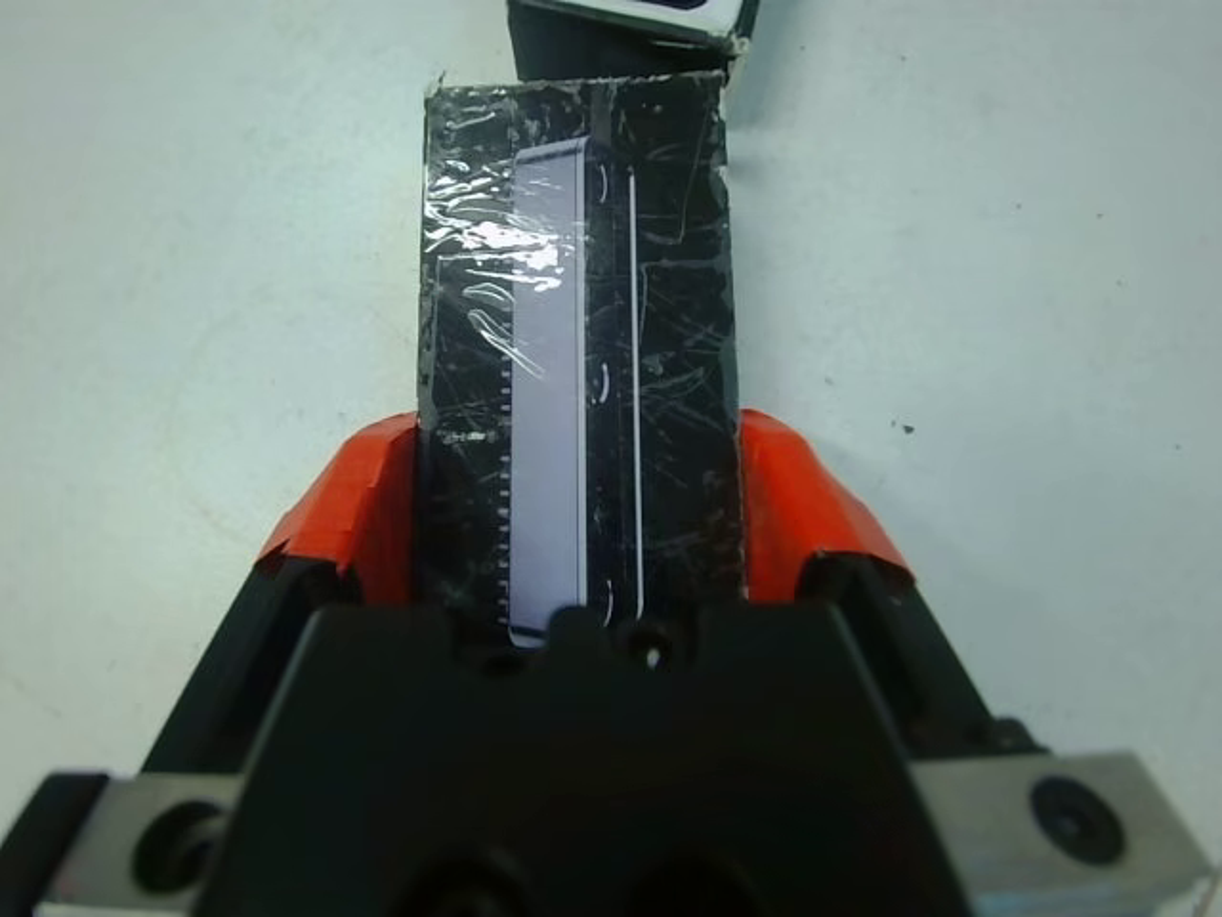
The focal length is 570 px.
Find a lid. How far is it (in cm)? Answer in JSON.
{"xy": [573, 346], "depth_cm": 10.3}
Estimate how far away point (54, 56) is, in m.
0.140
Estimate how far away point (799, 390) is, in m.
0.118
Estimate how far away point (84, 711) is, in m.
0.117
